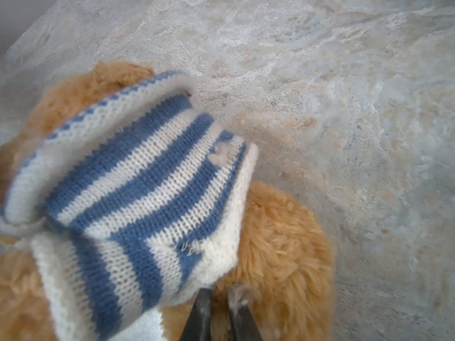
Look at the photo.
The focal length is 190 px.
### Would lifting the striped sweater near x=124, y=201 straight up in the picture leave it on the right side of the image?
No.

### If we cropped this photo down to only its left half, would the part of the striped sweater near x=124, y=201 still be in it?
Yes.

